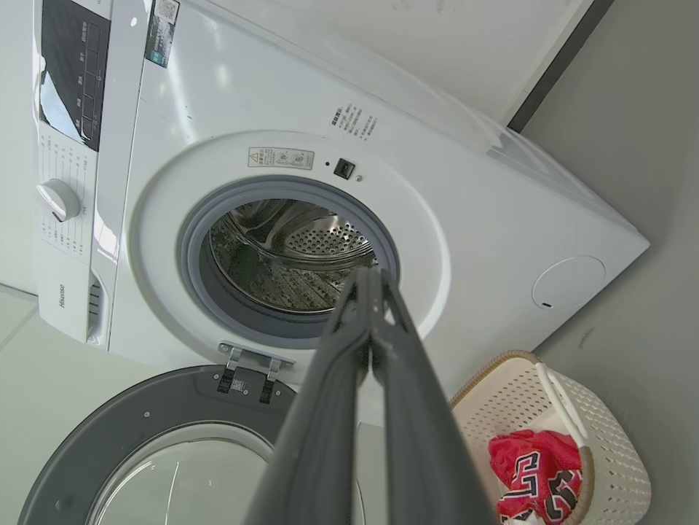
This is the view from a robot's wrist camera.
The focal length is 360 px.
From this vantage point, how far off is the spot at pixel (546, 418)?

59.0 cm

Pick the nearer of the spot at pixel (671, 486) and the spot at pixel (40, 429).

the spot at pixel (671, 486)

Of the two, the spot at pixel (279, 133) and the spot at pixel (100, 292), which one is farther back?

the spot at pixel (100, 292)

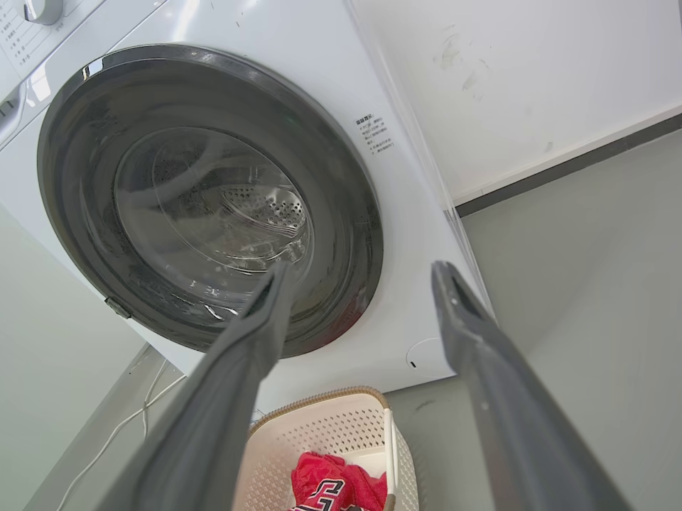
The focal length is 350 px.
From this vantage point, how far off is the spot at pixel (663, 47)?

78.5 cm

Pick the nearer of the spot at pixel (141, 467) and the spot at pixel (222, 194).

the spot at pixel (141, 467)

Of the two, the spot at pixel (470, 468) and the spot at pixel (389, 103), which one is farther back?

the spot at pixel (470, 468)

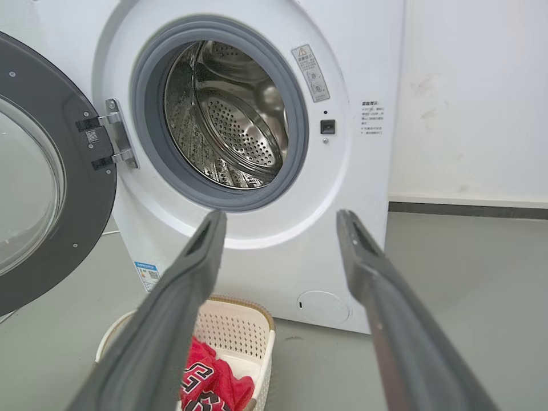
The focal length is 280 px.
From this vantage point, how far off is the spot at pixel (100, 221)?

56.4 cm

Pick the nearer of the spot at pixel (490, 153) and the spot at pixel (315, 203).

the spot at pixel (315, 203)

Of the two, the spot at pixel (268, 363) and the spot at pixel (157, 166), which one is farther back?

the spot at pixel (157, 166)

